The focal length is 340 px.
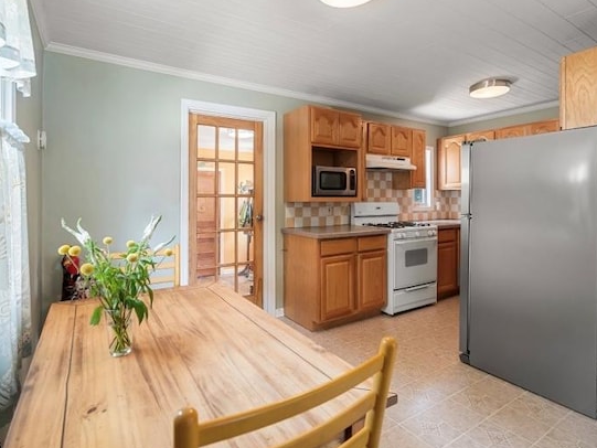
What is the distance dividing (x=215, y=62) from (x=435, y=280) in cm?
329

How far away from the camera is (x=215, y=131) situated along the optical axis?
3.21 metres

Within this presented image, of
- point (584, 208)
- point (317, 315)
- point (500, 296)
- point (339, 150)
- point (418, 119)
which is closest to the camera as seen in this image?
point (584, 208)

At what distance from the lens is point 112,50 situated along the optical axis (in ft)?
8.41

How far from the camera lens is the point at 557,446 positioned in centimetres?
170

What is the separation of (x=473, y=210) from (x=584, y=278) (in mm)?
754

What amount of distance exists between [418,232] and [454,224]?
33.7 inches

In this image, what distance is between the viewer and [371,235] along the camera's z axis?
11.4 feet

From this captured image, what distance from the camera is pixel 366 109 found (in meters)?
4.25

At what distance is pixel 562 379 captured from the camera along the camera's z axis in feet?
6.70

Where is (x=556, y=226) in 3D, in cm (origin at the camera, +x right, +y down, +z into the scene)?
(155, 2, 204)

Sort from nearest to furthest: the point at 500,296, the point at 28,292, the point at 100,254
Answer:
the point at 100,254 < the point at 28,292 < the point at 500,296

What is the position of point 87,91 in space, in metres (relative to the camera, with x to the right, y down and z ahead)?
(-1.66, -1.04, 2.60)

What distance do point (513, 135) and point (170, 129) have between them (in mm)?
3991

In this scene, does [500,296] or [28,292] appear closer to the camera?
[28,292]

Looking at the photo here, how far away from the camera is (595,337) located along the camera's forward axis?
191 cm

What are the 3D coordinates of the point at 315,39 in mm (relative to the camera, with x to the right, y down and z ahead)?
(119, -1349, 2432)

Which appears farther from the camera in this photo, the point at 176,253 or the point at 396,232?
the point at 396,232

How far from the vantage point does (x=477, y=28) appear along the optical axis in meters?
2.28

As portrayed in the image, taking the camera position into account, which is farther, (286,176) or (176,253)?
(286,176)

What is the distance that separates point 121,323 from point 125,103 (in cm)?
229

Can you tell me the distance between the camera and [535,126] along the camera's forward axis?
401 cm

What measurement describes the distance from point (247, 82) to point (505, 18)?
2133 millimetres
